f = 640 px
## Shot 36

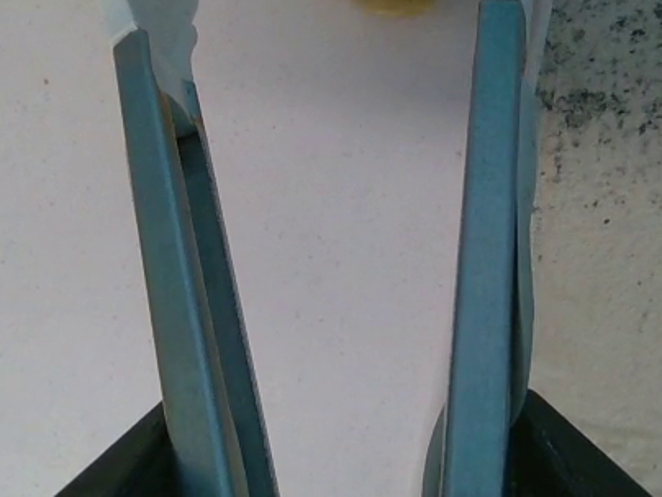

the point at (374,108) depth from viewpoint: 17.5cm
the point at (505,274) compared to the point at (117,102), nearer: The point at (505,274)
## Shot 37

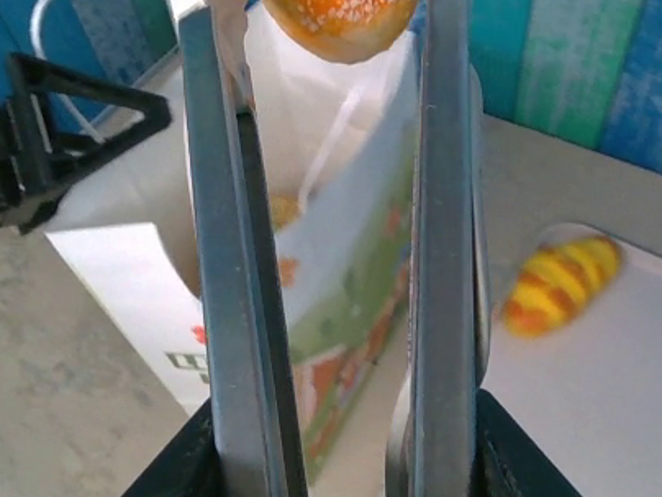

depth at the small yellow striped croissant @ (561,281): 52.5cm
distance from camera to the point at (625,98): 60.5cm
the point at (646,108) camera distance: 59.9cm
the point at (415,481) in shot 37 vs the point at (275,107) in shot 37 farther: The point at (275,107) in shot 37
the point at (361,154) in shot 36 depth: 17.6cm
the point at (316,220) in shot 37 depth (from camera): 32.3cm
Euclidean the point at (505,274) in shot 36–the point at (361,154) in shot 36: 10.3cm
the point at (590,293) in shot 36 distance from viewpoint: 18.3cm
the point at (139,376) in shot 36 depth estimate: 18.6cm
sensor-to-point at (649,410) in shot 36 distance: 18.7cm
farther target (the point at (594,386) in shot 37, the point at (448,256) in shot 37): The point at (594,386) in shot 37
